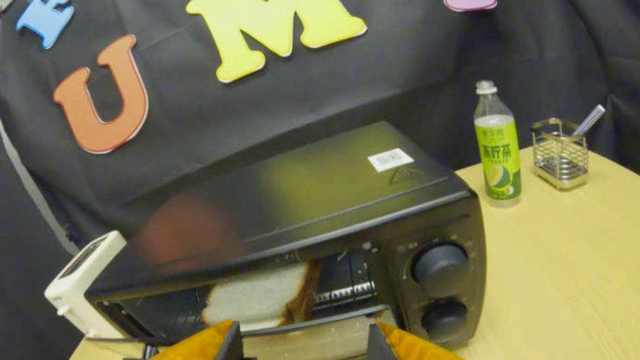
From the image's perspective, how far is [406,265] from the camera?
16.4 cm

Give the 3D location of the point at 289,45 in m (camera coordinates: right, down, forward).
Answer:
(-0.061, -0.333, 0.577)

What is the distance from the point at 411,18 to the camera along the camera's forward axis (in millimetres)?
545

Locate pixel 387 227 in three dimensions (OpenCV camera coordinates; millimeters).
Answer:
(36, 28, 154)

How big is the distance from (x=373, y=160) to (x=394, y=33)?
49.0 centimetres

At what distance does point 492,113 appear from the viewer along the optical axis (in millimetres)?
350

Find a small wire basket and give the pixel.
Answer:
(560, 155)

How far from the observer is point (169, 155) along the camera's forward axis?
0.63 m

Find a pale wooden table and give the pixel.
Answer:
(593, 290)

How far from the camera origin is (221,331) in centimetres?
12.2

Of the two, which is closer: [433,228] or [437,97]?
[433,228]

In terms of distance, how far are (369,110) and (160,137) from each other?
0.47 meters

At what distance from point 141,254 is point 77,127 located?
25.78 inches

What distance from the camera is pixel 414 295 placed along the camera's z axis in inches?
6.76

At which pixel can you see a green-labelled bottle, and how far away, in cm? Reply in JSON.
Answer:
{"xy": [497, 146], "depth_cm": 36.2}

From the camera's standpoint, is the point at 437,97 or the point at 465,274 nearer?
the point at 465,274

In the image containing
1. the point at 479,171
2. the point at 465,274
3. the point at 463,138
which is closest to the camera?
the point at 465,274

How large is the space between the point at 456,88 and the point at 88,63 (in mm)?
920

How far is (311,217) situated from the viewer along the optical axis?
18.1 cm

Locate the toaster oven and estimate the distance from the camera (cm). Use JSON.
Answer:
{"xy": [296, 243], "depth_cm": 15.9}

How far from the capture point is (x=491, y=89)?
0.34m
